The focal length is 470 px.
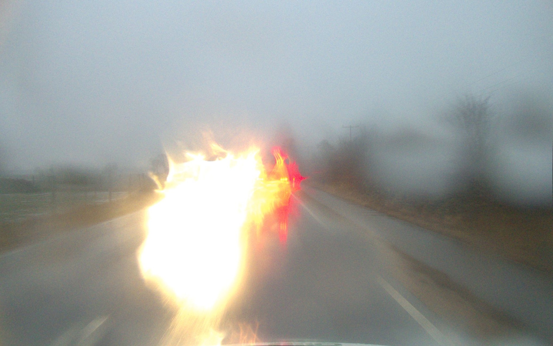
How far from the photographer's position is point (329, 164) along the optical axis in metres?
56.2

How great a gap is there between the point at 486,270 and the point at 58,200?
1823cm

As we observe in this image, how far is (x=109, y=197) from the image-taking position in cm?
2807

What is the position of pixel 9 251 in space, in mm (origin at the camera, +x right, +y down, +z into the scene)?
(-5855, 1668, 10014)

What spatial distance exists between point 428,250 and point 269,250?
11.7m

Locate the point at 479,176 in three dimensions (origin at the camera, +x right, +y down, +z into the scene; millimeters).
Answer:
(6640, 198, 15524)

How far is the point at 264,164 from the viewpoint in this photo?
21077 mm

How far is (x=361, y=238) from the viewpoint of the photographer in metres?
11.4

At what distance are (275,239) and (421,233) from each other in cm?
920

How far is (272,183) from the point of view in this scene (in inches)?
829

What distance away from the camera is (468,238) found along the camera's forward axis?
38.9 ft

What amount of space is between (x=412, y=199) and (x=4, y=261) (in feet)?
53.7

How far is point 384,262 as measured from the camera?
8457mm

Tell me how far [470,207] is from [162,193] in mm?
30373

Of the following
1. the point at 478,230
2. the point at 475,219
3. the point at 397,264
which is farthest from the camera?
the point at 475,219

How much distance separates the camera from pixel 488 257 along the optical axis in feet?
31.4

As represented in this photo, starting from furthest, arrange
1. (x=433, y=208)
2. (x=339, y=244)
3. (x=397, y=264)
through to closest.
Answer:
1. (x=433, y=208)
2. (x=339, y=244)
3. (x=397, y=264)

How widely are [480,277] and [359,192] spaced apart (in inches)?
944

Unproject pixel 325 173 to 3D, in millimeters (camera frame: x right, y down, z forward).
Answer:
(5332, 350, 55513)

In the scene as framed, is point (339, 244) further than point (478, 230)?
No

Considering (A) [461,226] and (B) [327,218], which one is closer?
(A) [461,226]

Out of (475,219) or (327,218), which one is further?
(327,218)

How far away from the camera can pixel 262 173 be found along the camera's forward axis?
21.1 metres
